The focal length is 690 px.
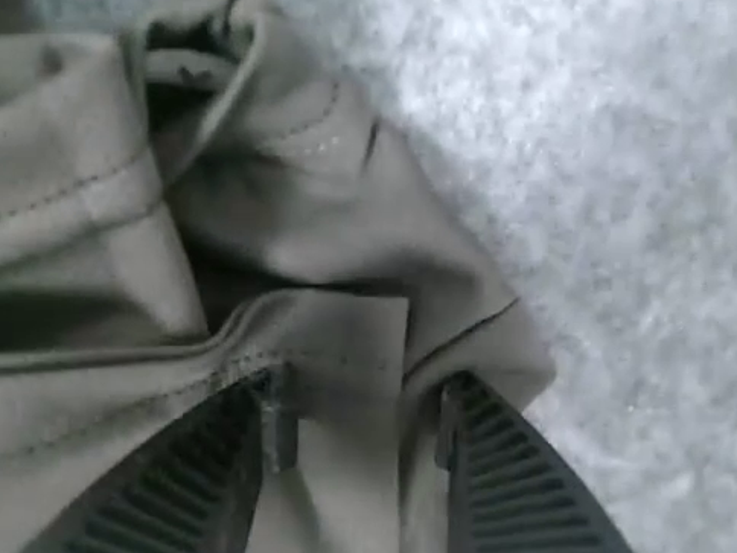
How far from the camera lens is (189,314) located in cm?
12.3

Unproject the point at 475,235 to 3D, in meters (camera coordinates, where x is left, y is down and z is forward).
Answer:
(-0.020, -0.008, 0.132)

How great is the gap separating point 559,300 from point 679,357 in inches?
1.14

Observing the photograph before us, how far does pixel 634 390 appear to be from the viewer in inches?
5.92

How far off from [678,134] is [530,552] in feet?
0.272

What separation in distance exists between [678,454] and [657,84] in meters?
0.081

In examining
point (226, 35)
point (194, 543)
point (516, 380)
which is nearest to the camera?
point (194, 543)

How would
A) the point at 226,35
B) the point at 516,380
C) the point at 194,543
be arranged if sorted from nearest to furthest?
1. the point at 194,543
2. the point at 226,35
3. the point at 516,380

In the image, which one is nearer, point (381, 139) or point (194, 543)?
point (194, 543)

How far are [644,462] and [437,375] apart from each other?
0.056 metres

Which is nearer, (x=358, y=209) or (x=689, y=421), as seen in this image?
(x=358, y=209)

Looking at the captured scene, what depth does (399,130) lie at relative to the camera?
124 mm

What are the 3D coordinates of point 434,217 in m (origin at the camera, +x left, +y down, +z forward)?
(-0.012, -0.011, 0.123)

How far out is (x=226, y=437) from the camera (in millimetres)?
109

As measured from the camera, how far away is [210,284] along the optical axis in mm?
126

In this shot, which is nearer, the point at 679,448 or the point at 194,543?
the point at 194,543

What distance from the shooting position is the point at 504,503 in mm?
95

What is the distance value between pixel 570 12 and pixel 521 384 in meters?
0.071

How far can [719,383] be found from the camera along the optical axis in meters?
0.151

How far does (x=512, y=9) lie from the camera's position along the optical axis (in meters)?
0.120

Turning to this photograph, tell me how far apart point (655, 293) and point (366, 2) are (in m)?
0.080

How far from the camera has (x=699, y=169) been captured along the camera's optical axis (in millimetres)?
133

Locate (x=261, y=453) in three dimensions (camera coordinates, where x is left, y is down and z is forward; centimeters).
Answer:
(1.9, 3.1, 11.9)
